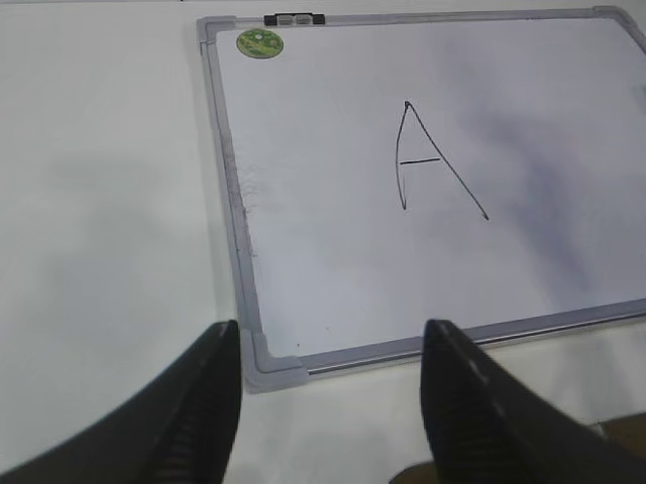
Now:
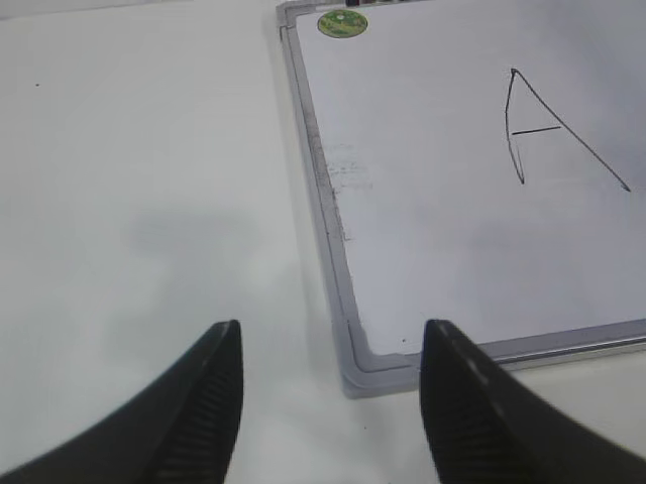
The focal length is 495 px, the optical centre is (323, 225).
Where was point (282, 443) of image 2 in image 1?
hidden
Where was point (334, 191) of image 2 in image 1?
[245, 210]
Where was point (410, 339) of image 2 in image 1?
[303, 343]
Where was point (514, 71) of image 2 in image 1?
[407, 103]
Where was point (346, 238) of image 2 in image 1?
[253, 254]
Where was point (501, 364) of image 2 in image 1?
[374, 364]
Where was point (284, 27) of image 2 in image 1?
[204, 43]
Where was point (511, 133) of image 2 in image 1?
[399, 163]
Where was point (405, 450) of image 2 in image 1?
[292, 436]
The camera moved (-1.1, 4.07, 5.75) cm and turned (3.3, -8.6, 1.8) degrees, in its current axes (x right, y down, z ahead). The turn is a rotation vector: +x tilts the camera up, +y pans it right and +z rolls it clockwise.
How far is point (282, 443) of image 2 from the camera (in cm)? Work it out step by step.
In image 1: hidden, so can't triangulate
Depth: about 29.3 cm
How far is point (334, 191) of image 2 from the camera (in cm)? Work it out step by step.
In image 1: (245, 210)
Lens distortion: small
With the camera's turn undone = (245, 210) rotated by (-3.3, 8.6, -1.8) degrees = (320, 240)
Parallax in y = 240 - 191 = 49 px
Pixels from centre = 240 - 225 = 15 px
Depth = (focal length * move down - pixels from centre * move ahead) / parallax = (495 * 4.07 - 15 * 5.75) / 49 = (2014.65 - 86.25) / 49 = 1928.4 / 49 = 39.4 cm
